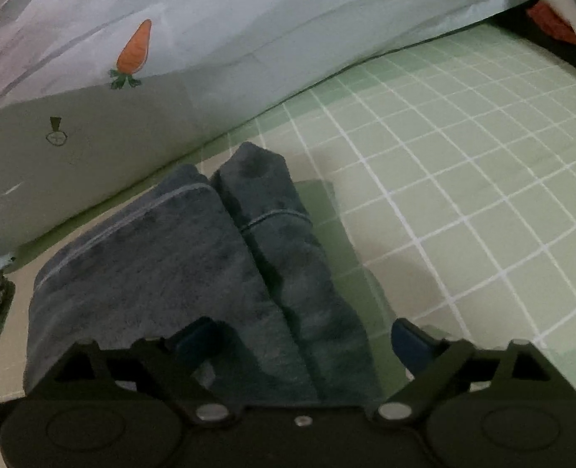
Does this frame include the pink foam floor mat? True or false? false
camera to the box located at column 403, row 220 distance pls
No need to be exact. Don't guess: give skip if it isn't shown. skip
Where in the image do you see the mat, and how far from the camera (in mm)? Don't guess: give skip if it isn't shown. column 488, row 190, 191 millimetres
